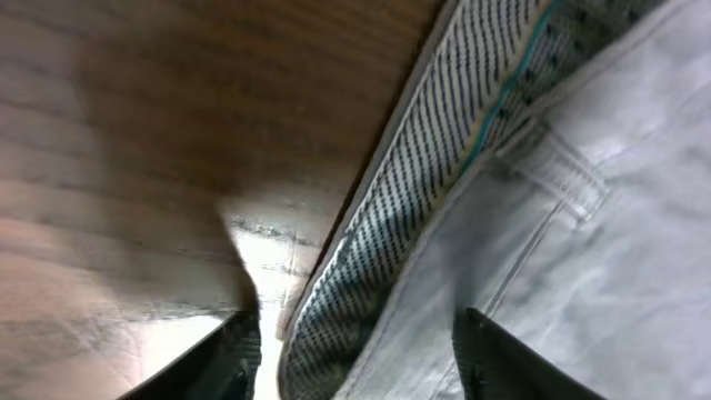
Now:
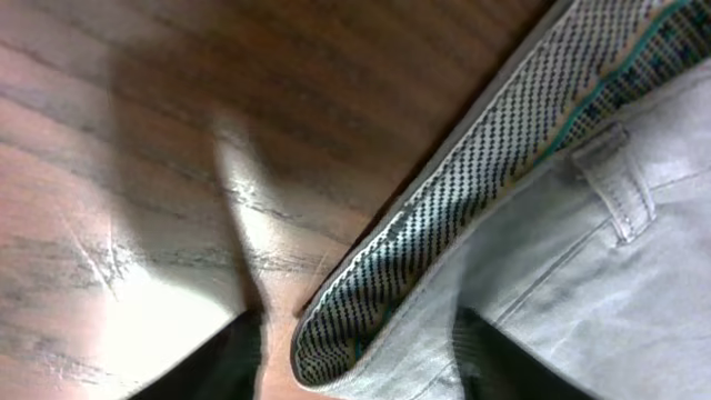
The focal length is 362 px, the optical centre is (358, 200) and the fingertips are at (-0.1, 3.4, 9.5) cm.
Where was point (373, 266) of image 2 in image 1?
[334, 290]
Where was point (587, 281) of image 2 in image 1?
[557, 266]
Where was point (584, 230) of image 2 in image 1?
[540, 217]
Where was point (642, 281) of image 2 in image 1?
[614, 255]
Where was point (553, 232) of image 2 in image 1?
[508, 226]
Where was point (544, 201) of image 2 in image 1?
[487, 200]
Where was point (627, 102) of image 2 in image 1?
[536, 99]
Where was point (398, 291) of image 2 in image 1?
[365, 309]
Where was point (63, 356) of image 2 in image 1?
out of view
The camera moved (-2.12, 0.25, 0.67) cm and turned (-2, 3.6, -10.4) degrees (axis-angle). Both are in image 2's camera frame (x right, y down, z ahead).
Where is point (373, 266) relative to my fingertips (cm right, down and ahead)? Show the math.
Same point in image 1: (334, 290)
Lens distortion: small
Without the rotation = (334, 290) rotated by (2, -3.6, 10.4) degrees = (297, 270)
Disparity in x = 297 - 373 = -76 px
Pixels from centre = 297 - 358 = -61 px
Depth = (focal length * move right - pixels from centre * move ahead) / disparity = (362 * (-2.12) - (-61) * 0.67) / (-76) = (-767.44 - (-40.87)) / (-76) = -726.57 / (-76) = 9.6 cm
Right of the camera = (x - centre x) * depth / focal length = (373 - 358) * 9.6 / 362 = 0.4 cm
Down from the camera = (y - centre y) * depth / focal length = (266 - 200) * 9.6 / 362 = 1.8 cm
Offset = (right, down, depth) - fingertips = (0.4, 1.8, 9.6) - (-0.1, 3.4, 9.5) = (0.5, -1.6, 0.1) cm
Would closing now pinch that exact spot? maybe
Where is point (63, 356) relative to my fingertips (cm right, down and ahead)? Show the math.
Same point in image 1: out of view, so can't triangulate
Depth by eye ~ 8.9 cm
Right of the camera = (x - centre x) * depth / focal length = (63 - 358) * 8.9 / 362 = -7.3 cm
Down from the camera = (y - centre y) * depth / focal length = (356 - 200) * 8.9 / 362 = 3.8 cm
Offset = (right, down, depth) - fingertips = (-7.3, 3.8, 8.9) - (-0.1, 3.4, 9.5) = (-7.2, 0.4, -0.6) cm
Would closing now pinch that exact spot? no
